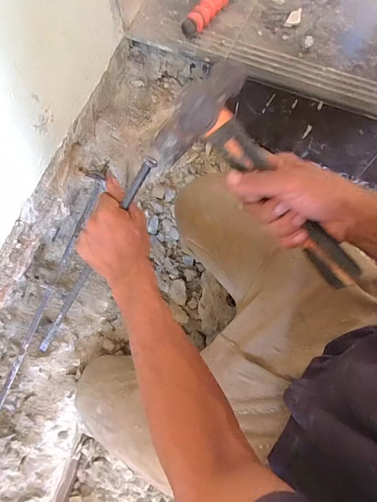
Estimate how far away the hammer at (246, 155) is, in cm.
33.5
